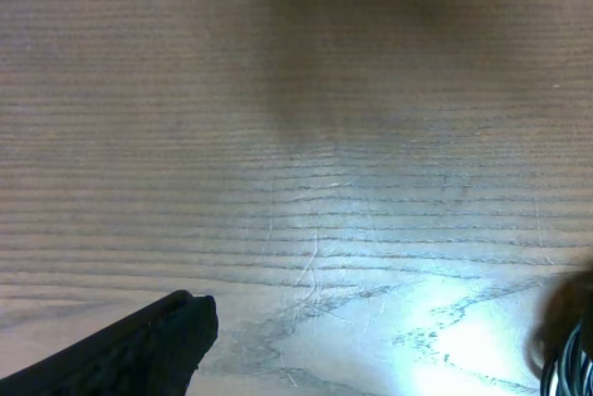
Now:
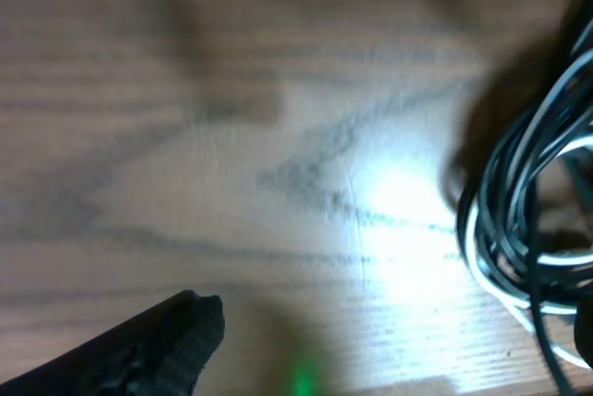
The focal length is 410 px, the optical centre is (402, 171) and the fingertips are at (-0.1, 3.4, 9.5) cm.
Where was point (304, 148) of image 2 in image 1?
[428, 321]
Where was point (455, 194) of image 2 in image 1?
[537, 361]
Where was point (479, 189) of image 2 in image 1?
[560, 363]
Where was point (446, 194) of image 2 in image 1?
[529, 360]
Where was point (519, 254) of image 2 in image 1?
out of view
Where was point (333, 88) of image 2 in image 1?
[454, 279]
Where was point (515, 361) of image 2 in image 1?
out of view
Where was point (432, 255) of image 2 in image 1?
out of view
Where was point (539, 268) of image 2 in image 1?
out of view
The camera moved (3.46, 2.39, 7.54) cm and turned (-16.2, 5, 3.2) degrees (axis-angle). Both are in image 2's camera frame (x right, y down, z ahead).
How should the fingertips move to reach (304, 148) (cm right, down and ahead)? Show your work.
Same point in image 1: (428, 321)
Lens distortion: small
Corrected for the turn = (428, 321) rotated by (16.2, -5, -3.2) degrees = (396, 198)
Shift in x = 396 - 304 = 92 px
Pixels from centre = 396 - 402 = -6 px
Depth = (focal length * move right - pixels from centre * move ahead) / shift = (410 * 3.46 - (-6) * 7.54) / 92 = (1418.6 - (-45.24)) / 92 = 1463.84 / 92 = 15.9 cm
Right of the camera = (x - centre x) * depth / focal length = (304 - 402) * 15.9 / 410 = -3.8 cm
Down from the camera = (y - centre y) * depth / focal length = (148 - 171) * 15.9 / 410 = -0.9 cm
From the fingertips = (right, down, depth) - fingertips = (-3.8, -0.9, 15.9) - (-0.1, 3.4, 9.5) = (-3.7, -4.3, 6.4) cm
If I closed now, would that point be between the fingertips? no
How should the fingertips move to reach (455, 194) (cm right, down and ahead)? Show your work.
Same point in image 1: (537, 361)
Lens distortion: small
Corrected for the turn = (537, 361) rotated by (16.2, -5, -3.2) degrees = (495, 225)
Shift in x = 495 - 455 = 40 px
Pixels from centre = 495 - 402 = 93 px
Depth = (focal length * move right - pixels from centre * move ahead) / shift = (410 * 3.46 - 93 * 7.54) / 40 = (1418.6 - 701.22) / 40 = 717.38 / 40 = 17.9 cm
Right of the camera = (x - centre x) * depth / focal length = (455 - 402) * 17.9 / 410 = 2.3 cm
Down from the camera = (y - centre y) * depth / focal length = (194 - 171) * 17.9 / 410 = 1.0 cm
From the fingertips = (right, down, depth) - fingertips = (2.3, 1.0, 17.9) - (-0.1, 3.4, 9.5) = (2.4, -2.4, 8.4) cm
If I closed now, would that point be between the fingertips? no
